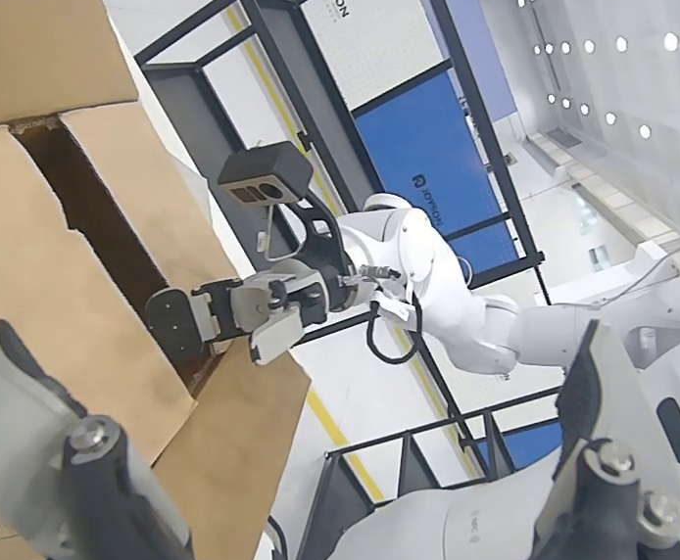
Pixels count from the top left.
**is the spot at pixel <419, 224> behind the spot at pixel <634, 188> depth-wise
(yes/no)**
no

**How distant is the spot at pixel <303, 319> from the spot at pixel <560, 171>? Use cm.**
approx. 660 centimeters

**please estimate depth for the spot at pixel <560, 171>
Use cm.**
approx. 608 centimeters

**Is the spot at pixel <578, 557> in excess of 13 centimeters from the lens? (yes/no)**
no

**Say which is nearer to the lens: the spot at pixel <400, 12> or the spot at pixel <303, 319>.**
the spot at pixel <303, 319>

